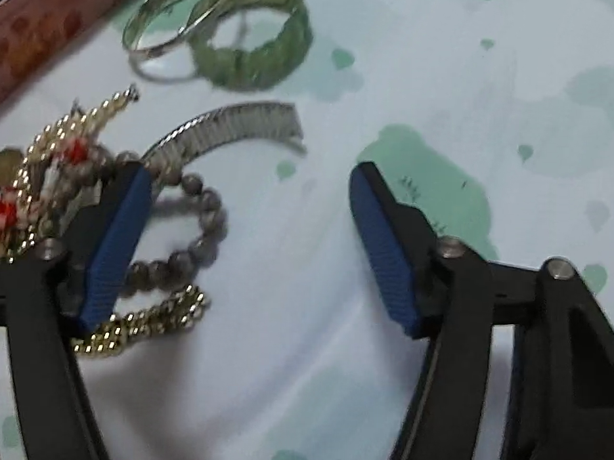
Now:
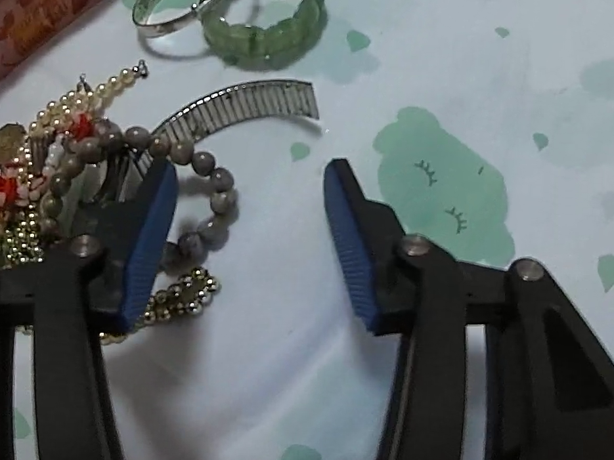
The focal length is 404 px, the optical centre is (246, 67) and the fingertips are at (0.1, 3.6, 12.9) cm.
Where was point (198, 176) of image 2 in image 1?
[187, 196]
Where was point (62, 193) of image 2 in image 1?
[59, 215]
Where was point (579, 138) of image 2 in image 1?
[566, 148]
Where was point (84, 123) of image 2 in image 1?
[78, 148]
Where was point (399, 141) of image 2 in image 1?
[384, 157]
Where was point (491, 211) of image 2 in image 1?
[475, 223]
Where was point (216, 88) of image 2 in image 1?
[203, 110]
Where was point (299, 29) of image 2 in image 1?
[284, 49]
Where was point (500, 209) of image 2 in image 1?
[484, 221]
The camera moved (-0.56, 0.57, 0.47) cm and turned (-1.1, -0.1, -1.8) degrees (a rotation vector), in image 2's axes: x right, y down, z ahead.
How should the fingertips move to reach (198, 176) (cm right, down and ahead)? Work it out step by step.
Match in image 1: (187, 196)
Lens distortion: small
With the camera's turn undone = (187, 196) rotated by (1.1, 0.1, 1.8) degrees = (184, 186)
Disparity in x = 184 - 198 = -14 px
Pixels from centre = 184 - 246 = -62 px
Depth = (focal length · move right - pixels from centre · move ahead) / disparity = (404 · (-0.56) - (-62) · 0.47) / (-14) = (-226.24 - (-29.14)) / (-14) = -197.1 / (-14) = 14.1 cm
Right of the camera = (x - centre x) · depth / focal length = (198 - 246) · 14.1 / 404 = -1.7 cm
Down from the camera = (y - centre y) · depth / focal length = (176 - 67) · 14.1 / 404 = 3.8 cm
Offset = (right, down, depth) - fingertips = (-1.7, 3.8, 14.1) - (0.1, 3.6, 12.9) = (-1.8, 0.2, 1.2) cm
Between the fingers? maybe
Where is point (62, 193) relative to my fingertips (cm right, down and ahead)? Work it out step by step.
Match in image 1: (59, 215)
Lens distortion: too large to triangulate
Depth by eye ≈ 12.0 cm
Right of the camera ≈ -6.1 cm
Down from the camera ≈ 4.2 cm
Offset = (right, down, depth) - fingertips = (-6.1, 4.2, 12.0) - (0.1, 3.6, 12.9) = (-6.2, 0.6, -0.9) cm
Between the fingers? no
